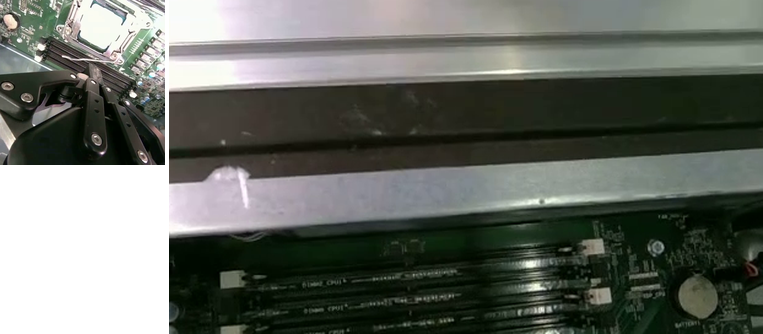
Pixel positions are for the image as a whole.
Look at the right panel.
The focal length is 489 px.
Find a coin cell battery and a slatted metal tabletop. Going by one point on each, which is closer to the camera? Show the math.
Coin cell battery: pixel (698, 295), depth ≈ 22.4 cm
Slatted metal tabletop: pixel (425, 15), depth ≈ 26.1 cm
Compare the depths: 22.4 < 26.1
Closer: coin cell battery
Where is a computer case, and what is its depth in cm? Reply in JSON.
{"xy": [425, 126], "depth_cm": 6.5}
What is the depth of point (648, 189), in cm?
7.1
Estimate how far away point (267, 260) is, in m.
0.204
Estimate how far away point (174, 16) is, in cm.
23.9
